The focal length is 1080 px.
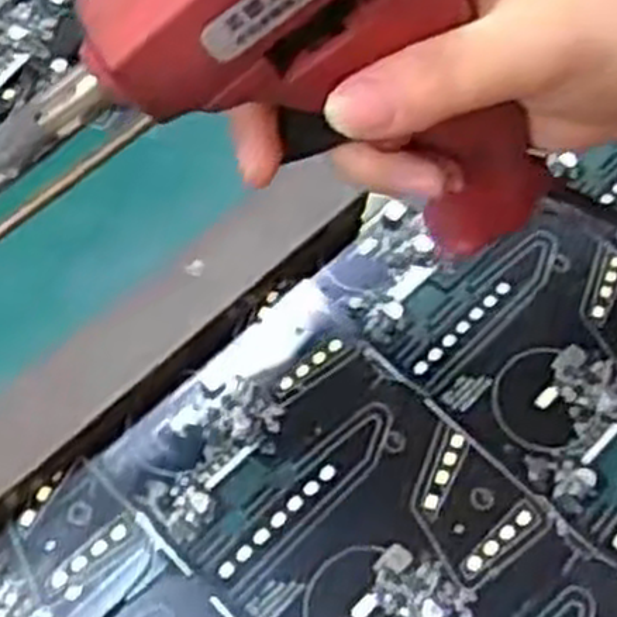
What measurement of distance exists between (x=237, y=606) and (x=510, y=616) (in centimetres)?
8.2

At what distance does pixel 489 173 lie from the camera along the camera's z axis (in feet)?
0.999

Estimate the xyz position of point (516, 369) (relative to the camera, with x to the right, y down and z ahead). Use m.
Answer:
(0.070, 0.020, 0.388)

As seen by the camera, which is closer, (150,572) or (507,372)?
(150,572)

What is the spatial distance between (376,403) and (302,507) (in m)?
0.044

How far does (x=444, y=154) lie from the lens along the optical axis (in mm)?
297

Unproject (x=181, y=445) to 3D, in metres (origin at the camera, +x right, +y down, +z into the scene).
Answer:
(-0.042, 0.044, 0.357)

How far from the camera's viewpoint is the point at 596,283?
40.8cm

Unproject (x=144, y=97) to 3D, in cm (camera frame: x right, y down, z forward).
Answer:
(-3.6, -4.6, 23.3)

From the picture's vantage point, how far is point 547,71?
26.2cm

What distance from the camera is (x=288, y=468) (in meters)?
0.359

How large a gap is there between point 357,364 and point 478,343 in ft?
0.144

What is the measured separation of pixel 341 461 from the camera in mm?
362

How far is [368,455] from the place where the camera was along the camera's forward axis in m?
0.364

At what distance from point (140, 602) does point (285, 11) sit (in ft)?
0.613

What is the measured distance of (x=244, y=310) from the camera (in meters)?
0.377

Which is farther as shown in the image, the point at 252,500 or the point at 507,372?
the point at 507,372

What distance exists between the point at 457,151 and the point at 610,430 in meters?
0.130

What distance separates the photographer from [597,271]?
16.18 inches
